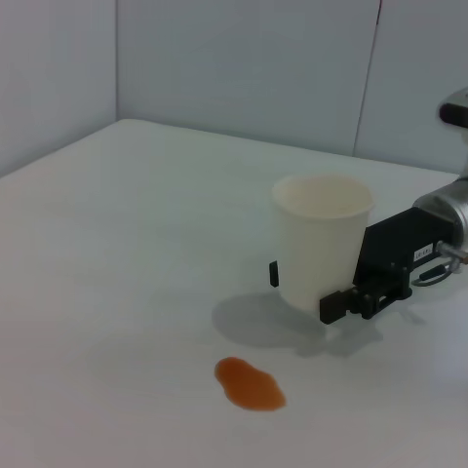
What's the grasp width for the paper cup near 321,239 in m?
0.062
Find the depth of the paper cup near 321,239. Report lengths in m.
0.405
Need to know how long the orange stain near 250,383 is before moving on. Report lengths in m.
0.054
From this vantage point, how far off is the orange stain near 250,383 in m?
0.398
